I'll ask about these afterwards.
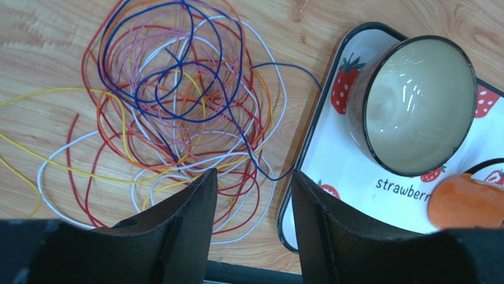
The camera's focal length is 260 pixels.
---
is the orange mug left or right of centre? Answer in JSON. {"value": "right"}
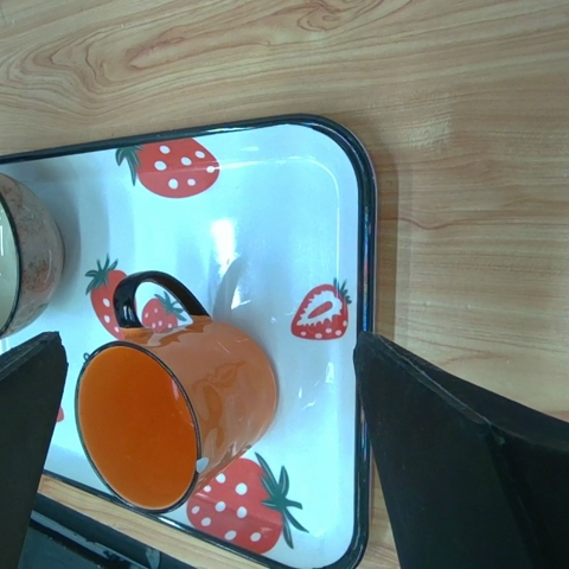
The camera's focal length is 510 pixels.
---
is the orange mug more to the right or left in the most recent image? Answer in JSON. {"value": "left"}
